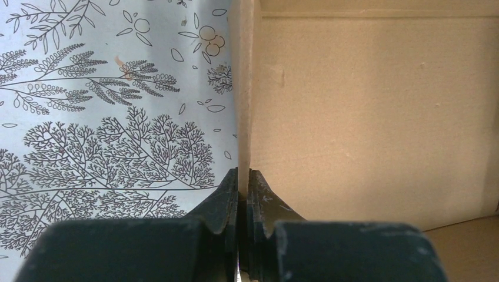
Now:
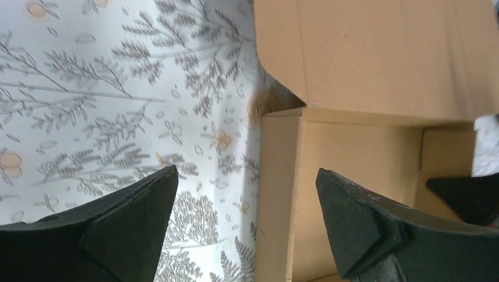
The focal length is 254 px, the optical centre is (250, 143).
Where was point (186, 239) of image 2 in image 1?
[170, 179]
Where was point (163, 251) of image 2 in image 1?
[139, 192]
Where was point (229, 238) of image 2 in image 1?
hidden
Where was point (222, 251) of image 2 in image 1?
hidden
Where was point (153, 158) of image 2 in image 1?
[112, 64]
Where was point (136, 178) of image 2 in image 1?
[92, 93]
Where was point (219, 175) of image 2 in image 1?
[211, 93]
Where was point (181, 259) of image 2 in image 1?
[165, 205]
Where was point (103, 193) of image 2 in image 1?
[49, 111]
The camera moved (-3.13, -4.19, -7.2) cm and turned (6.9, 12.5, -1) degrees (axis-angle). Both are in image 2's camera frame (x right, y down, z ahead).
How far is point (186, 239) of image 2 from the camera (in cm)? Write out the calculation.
Match in image 1: (170, 179)
Lens distortion: small
Corrected for the turn = (170, 179) rotated by (-6.9, -12.5, 1) degrees = (99, 214)
Parallax in x = 99 - 186 = -87 px
Pixels from centre = 99 - 250 = -151 px
Depth = (focal length * move right - pixels from centre * move ahead) / parallax = (254 * (-3.13) - (-151) * (-7.2)) / (-87) = (-795.02 - 1087.2) / (-87) = -1882.22 / (-87) = 21.6 cm
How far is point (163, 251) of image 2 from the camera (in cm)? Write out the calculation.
Match in image 1: (139, 192)
Lens distortion: small
Corrected for the turn = (139, 192) rotated by (-6.9, -12.5, 1) degrees = (58, 231)
Parallax in x = 58 - 163 = -105 px
Pixels from centre = 58 - 250 = -192 px
Depth = (focal length * move right - pixels from centre * move ahead) / parallax = (254 * (-3.13) - (-192) * (-7.2)) / (-105) = (-795.02 - 1382.4) / (-105) = -2177.42 / (-105) = 20.7 cm
